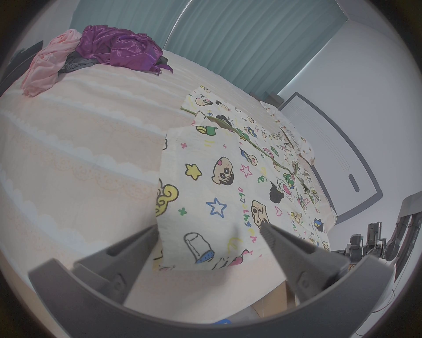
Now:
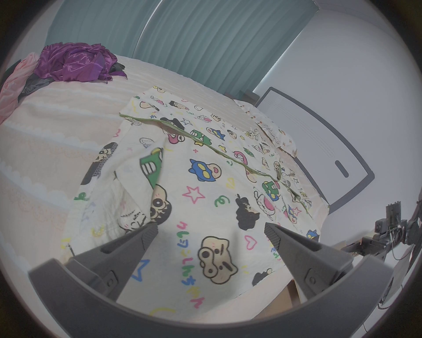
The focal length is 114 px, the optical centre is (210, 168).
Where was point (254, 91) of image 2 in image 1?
[279, 94]
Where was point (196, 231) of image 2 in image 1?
[248, 195]
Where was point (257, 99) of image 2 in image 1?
[281, 102]
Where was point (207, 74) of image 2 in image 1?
[235, 73]
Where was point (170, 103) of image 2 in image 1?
[216, 103]
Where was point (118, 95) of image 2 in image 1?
[174, 88]
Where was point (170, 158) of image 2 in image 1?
[229, 146]
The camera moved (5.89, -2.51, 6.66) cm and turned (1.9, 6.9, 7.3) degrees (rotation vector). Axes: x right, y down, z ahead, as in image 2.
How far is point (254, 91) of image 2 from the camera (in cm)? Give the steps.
In image 1: (279, 94)
Lens distortion: too large to triangulate
Depth ≈ 145.2 cm
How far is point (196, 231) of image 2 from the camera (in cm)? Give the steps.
In image 1: (248, 195)
Lens distortion: too large to triangulate
Depth ≈ 10.8 cm
